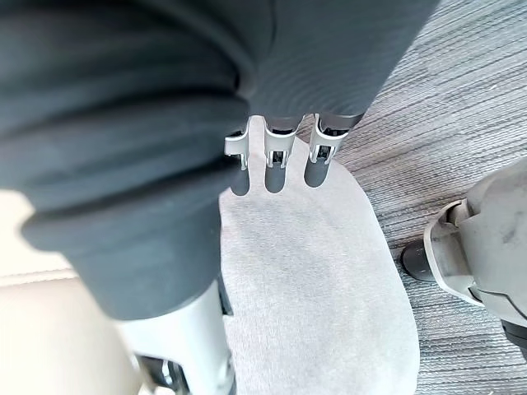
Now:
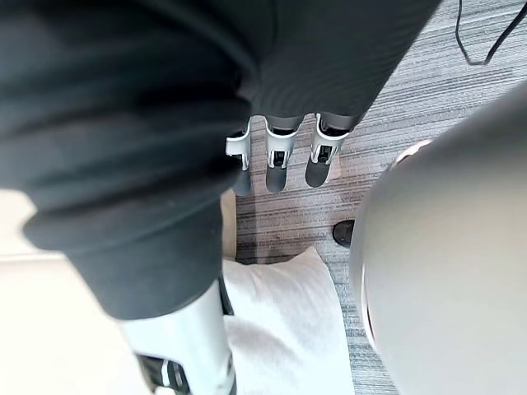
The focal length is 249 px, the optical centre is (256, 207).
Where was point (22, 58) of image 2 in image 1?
on the gripper
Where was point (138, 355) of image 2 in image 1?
on the gripper
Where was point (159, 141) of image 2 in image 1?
on the gripper
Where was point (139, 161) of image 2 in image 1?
on the gripper
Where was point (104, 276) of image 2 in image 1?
on the gripper
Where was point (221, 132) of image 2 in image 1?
on the gripper
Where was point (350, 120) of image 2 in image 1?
on the gripper
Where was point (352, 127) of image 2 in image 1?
on the gripper
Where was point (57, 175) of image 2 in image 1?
on the gripper
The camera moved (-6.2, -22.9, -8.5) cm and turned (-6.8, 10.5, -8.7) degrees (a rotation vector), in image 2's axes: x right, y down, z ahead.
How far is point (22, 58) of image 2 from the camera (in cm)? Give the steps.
Same point in image 1: it moves with the camera, so can't triangulate
Depth by eye ≈ 3.6 cm
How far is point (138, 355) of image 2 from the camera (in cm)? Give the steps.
Same point in image 1: it moves with the camera, so can't triangulate
Depth by eye ≈ 6.9 cm
